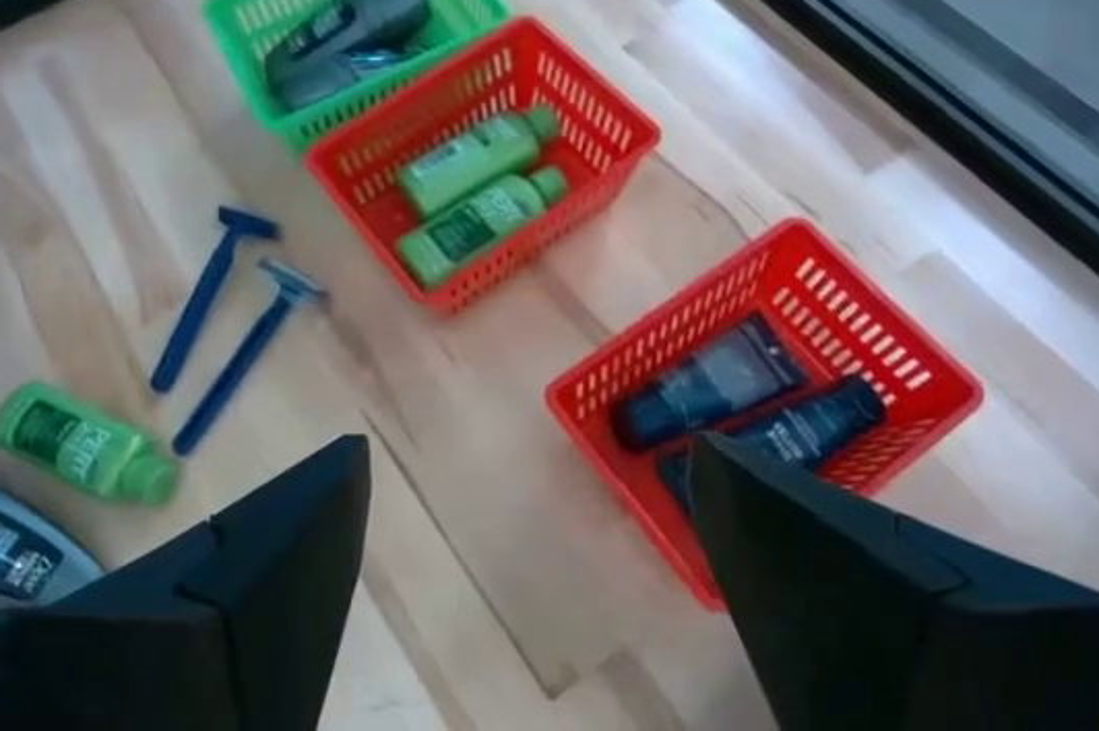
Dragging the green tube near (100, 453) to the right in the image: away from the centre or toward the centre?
toward the centre
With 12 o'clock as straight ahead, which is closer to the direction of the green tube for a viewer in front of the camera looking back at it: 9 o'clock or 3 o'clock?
3 o'clock
